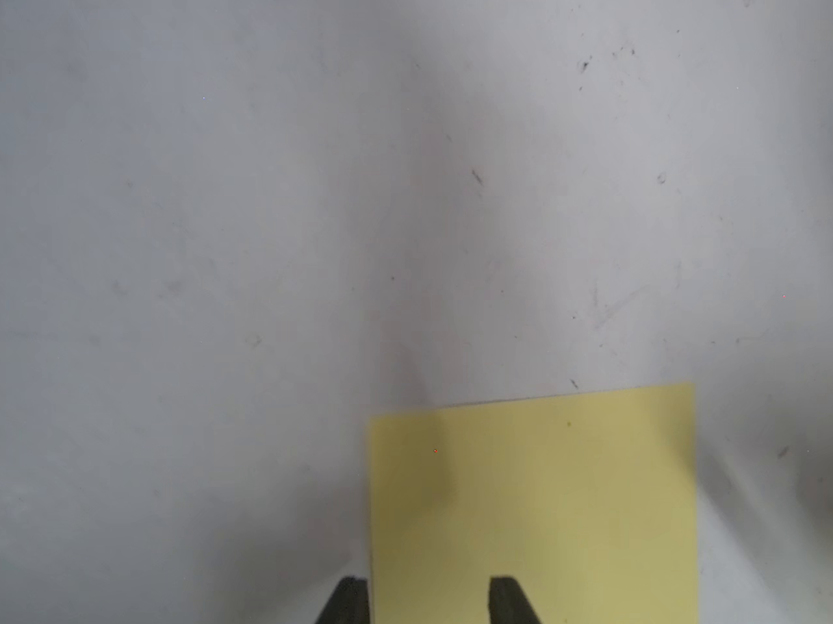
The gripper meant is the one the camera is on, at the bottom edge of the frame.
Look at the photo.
- Should the hand be moved left or right to match up with the paper seen at (544,491)?
- right
- How far in front of the tool tip does the paper seen at (544,491) sit along the tool axis, ignoring sideways offset, in millimetres?
- 34 mm
